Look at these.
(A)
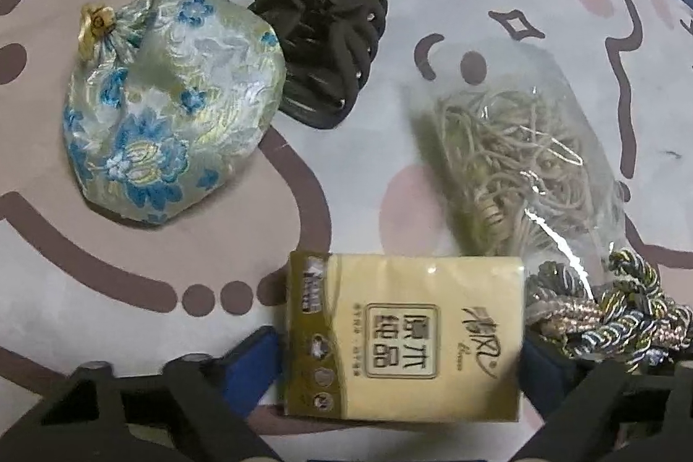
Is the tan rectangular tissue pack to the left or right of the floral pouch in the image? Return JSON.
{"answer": "right"}
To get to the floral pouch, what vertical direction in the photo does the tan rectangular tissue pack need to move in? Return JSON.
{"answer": "up"}
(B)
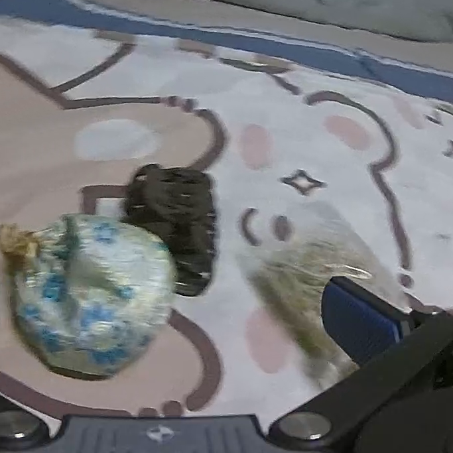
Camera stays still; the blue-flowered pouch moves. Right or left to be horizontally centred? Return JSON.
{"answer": "right"}
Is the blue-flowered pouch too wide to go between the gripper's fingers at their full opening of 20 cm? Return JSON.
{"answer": false}
